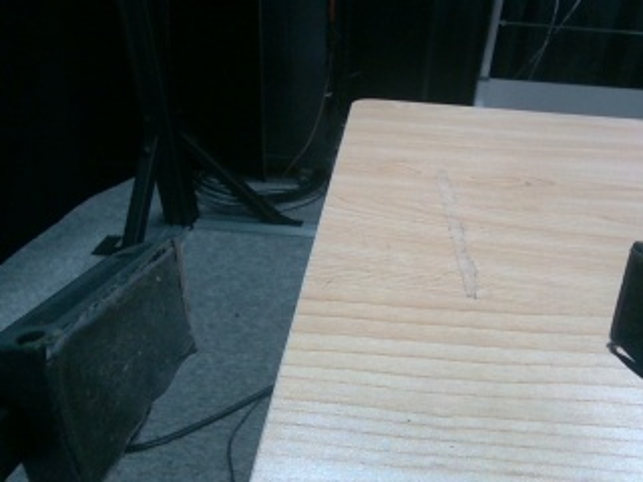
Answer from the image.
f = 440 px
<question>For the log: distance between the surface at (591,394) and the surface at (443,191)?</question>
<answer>roughly 0.196m</answer>
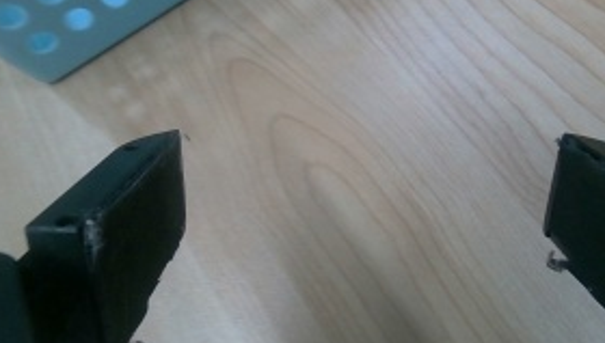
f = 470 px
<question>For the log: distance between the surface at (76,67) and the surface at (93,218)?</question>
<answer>roughly 0.140m</answer>
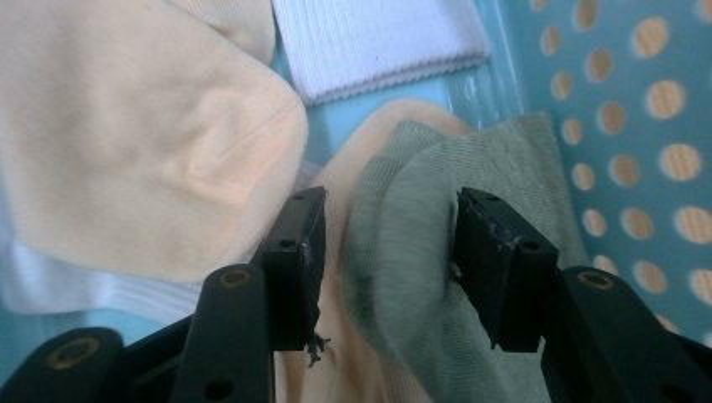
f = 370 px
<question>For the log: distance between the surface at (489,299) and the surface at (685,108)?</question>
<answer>roughly 0.061m</answer>
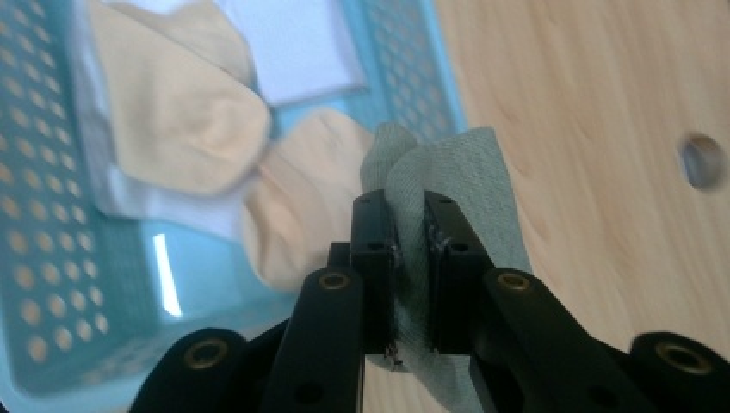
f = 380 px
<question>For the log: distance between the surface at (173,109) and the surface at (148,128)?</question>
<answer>roughly 0.017m</answer>
